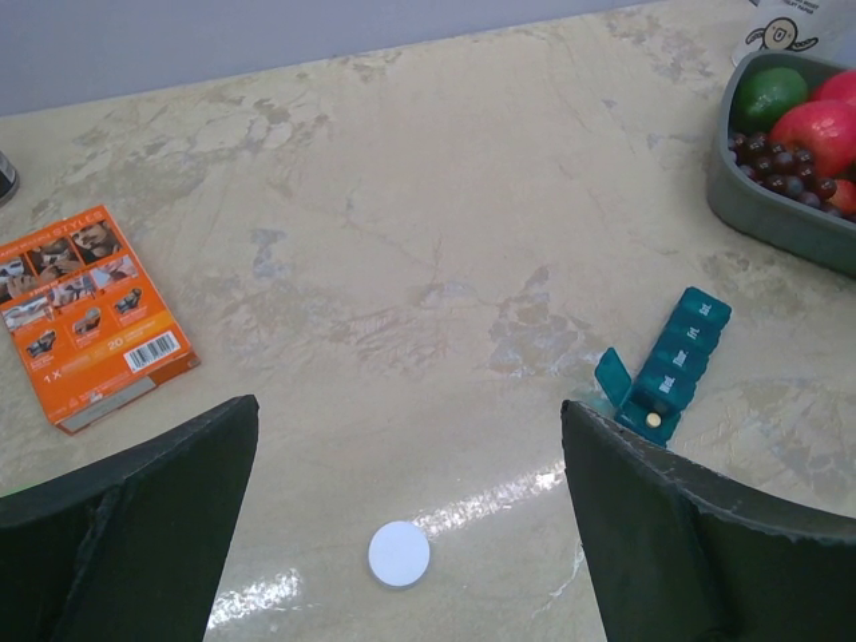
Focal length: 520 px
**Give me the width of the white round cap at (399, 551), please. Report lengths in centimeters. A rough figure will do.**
4 centimeters.

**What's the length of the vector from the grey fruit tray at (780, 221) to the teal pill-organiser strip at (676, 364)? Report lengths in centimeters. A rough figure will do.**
19 centimeters.

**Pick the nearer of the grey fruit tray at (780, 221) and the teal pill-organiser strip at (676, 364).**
The teal pill-organiser strip.

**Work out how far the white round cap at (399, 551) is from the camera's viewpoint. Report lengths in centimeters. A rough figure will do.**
33 centimeters.

